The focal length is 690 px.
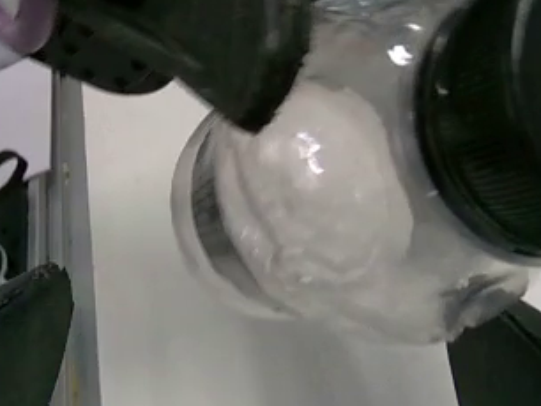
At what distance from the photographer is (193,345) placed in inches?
18.33

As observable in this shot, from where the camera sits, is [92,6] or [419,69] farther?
[92,6]

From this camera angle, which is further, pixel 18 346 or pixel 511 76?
pixel 18 346

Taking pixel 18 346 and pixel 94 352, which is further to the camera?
pixel 94 352

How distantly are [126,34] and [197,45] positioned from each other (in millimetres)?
24

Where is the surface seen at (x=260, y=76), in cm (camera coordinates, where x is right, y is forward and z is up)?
(-0.1, 8.4, 1.5)

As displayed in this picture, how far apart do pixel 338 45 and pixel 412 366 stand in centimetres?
34.5

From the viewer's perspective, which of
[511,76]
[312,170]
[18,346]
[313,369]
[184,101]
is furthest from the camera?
[184,101]

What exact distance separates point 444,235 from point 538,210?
0.02m

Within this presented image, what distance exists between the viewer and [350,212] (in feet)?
0.27

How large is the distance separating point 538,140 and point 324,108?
0.03 metres

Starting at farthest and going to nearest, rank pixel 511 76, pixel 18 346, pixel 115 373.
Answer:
pixel 115 373 → pixel 18 346 → pixel 511 76

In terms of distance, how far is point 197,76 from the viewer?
100 millimetres

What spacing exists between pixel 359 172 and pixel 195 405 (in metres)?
0.39

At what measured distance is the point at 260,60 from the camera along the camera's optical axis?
0.275 ft

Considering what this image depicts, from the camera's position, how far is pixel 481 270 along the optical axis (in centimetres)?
8.4

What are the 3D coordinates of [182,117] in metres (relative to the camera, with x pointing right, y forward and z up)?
(-0.077, 0.613, 0.075)

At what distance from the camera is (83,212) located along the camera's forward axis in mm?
583

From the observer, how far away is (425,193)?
0.244ft

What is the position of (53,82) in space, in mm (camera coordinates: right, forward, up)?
(-224, 720, 125)

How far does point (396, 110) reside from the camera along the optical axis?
0.08 m

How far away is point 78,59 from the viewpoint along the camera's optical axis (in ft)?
0.91
